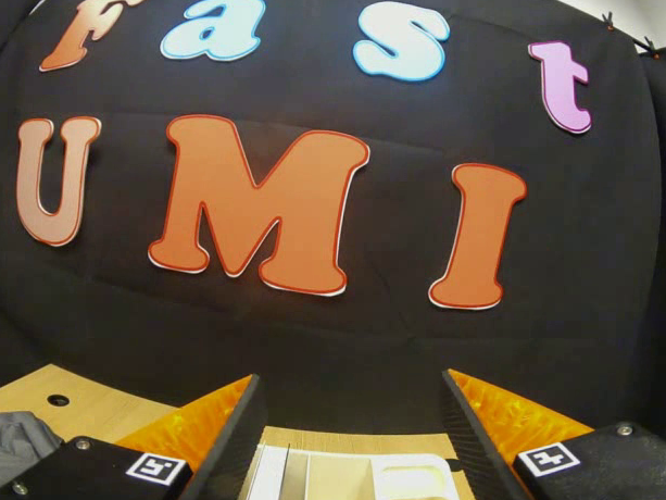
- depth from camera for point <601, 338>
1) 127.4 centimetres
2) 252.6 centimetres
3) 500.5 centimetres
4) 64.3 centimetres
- 4
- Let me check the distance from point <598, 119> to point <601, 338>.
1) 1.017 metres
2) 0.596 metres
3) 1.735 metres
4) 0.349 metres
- 2
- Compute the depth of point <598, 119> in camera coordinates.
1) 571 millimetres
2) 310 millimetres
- 1
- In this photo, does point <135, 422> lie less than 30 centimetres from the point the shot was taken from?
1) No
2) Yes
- 1
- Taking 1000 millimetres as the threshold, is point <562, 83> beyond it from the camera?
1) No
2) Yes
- 1
